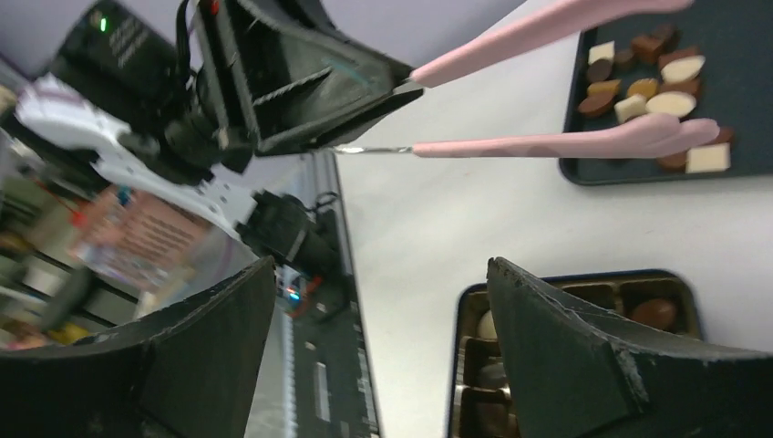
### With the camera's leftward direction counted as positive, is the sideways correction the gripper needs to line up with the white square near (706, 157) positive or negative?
negative

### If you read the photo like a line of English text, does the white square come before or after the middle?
after

